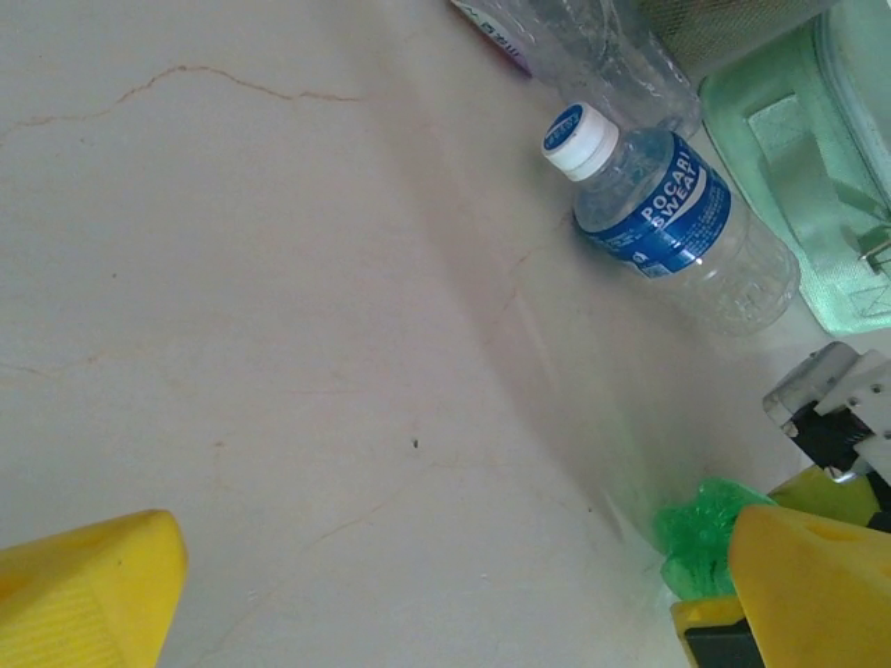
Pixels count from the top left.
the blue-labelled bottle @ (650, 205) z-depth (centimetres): 25
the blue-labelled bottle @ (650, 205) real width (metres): 0.06
